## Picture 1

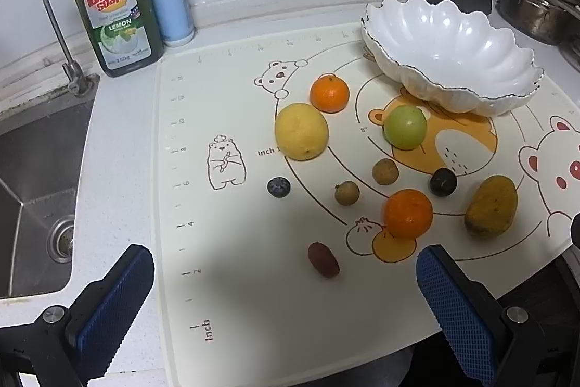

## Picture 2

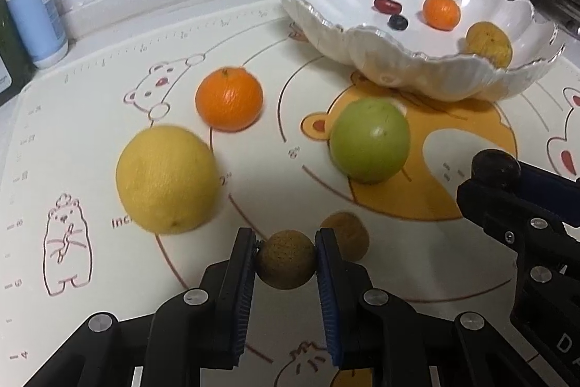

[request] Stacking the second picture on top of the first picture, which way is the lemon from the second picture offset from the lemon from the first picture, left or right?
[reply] left
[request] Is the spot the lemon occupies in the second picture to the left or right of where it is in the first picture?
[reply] left
